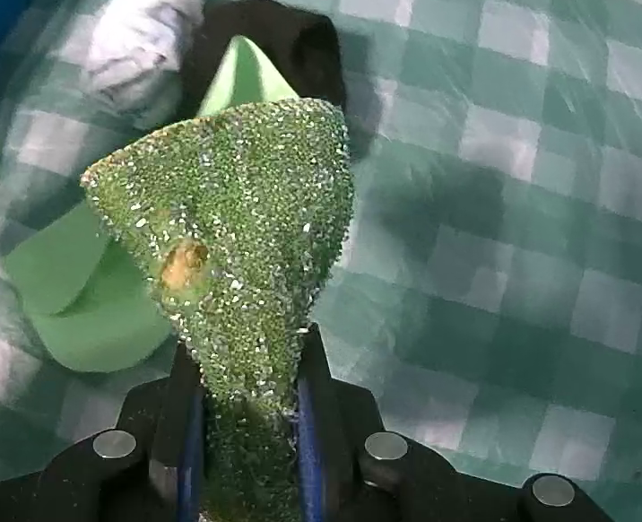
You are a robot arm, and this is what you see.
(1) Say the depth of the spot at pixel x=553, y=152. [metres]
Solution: 0.233 metres
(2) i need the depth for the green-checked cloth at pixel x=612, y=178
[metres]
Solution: 0.229 metres
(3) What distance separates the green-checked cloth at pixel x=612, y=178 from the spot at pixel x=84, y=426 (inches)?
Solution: 10.6 inches
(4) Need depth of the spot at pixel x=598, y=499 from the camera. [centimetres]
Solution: 21.4 centimetres
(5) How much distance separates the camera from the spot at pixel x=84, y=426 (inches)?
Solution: 9.3 inches
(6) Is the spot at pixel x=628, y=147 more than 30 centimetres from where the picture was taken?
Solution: no
